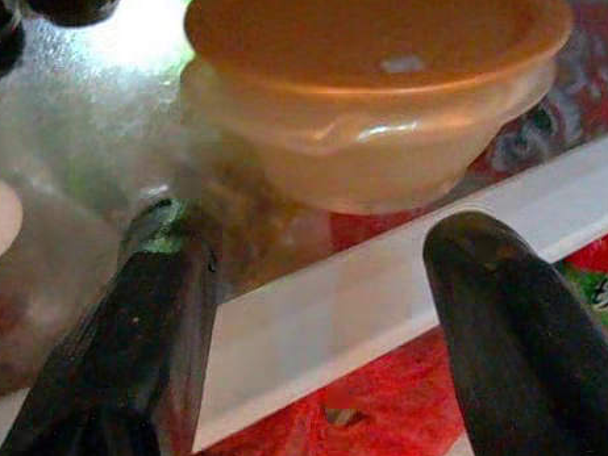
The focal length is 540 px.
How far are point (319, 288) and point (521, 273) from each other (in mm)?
76

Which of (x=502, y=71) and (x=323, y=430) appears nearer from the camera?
(x=502, y=71)

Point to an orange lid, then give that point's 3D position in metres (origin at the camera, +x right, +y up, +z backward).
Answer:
(378, 67), at (0.018, 0.038, -0.126)

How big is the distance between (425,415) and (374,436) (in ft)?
0.09

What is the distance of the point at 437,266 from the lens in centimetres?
9.7

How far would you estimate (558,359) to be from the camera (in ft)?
0.20

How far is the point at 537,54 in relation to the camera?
12.9cm

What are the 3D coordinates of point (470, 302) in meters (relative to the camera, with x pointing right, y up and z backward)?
(0.025, -0.011, -0.082)

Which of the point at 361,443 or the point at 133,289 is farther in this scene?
the point at 361,443

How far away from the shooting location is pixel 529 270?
0.248ft

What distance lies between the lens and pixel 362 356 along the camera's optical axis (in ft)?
0.44

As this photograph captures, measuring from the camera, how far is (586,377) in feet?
0.20

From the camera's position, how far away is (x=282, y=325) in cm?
13.9

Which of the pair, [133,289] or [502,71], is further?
[502,71]

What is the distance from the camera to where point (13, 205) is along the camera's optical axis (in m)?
0.14

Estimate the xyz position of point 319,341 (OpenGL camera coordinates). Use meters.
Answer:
(0.004, -0.028, -0.136)

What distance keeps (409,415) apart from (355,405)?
28 mm
